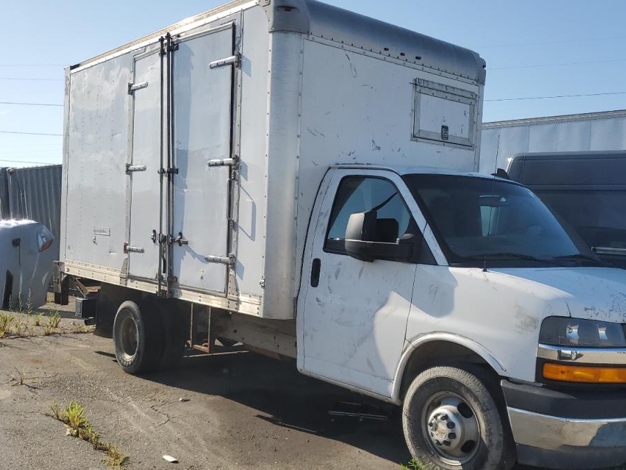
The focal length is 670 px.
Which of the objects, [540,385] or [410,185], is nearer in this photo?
[540,385]

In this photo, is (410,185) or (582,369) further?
(410,185)

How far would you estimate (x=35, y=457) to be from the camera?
4.70 meters

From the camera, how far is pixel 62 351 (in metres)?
8.67

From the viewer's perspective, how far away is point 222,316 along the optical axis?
21.5 feet

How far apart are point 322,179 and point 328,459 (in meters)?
2.20

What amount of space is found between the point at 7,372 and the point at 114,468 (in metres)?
3.41

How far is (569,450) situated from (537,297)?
0.88 meters

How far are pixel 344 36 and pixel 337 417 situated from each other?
3.25 meters

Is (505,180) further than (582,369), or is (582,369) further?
(505,180)

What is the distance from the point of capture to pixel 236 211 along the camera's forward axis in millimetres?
5695

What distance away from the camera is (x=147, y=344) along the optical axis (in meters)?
7.27

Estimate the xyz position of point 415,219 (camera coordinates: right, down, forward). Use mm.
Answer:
(720, -109, 4696)

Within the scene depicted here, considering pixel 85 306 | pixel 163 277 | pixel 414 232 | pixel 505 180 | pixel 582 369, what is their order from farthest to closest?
pixel 85 306 → pixel 163 277 → pixel 505 180 → pixel 414 232 → pixel 582 369

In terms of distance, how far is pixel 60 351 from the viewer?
866 centimetres

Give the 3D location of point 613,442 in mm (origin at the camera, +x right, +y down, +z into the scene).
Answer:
(1686, 1163, 3650)

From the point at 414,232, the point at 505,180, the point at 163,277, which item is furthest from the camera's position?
the point at 163,277

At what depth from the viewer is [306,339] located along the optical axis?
5.29 m

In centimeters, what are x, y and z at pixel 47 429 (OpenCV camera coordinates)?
(-210, 154, 536)

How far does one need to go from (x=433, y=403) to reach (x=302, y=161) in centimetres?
218

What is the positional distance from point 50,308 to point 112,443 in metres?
9.10

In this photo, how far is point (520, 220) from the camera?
5.04 metres

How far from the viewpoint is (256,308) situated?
5.38m
